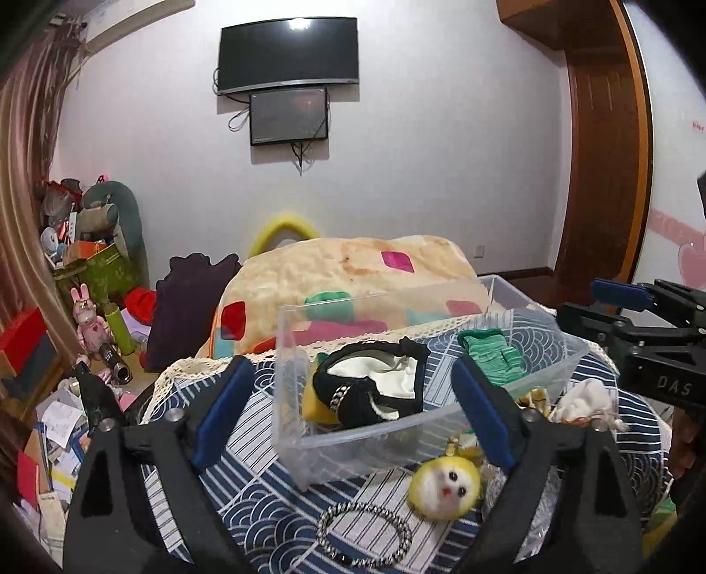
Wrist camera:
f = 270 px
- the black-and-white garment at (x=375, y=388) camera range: 18 cm
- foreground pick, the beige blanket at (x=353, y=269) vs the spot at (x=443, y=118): The beige blanket at (x=353, y=269)
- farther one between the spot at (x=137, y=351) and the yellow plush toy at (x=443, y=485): The spot at (x=137, y=351)
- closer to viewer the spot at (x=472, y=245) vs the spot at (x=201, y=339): The spot at (x=201, y=339)
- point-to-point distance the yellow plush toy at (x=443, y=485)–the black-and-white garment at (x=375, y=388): 9 cm
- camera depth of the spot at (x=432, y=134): 134 cm
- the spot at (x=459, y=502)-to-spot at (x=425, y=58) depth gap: 100 cm
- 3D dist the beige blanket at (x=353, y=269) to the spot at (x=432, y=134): 115 cm
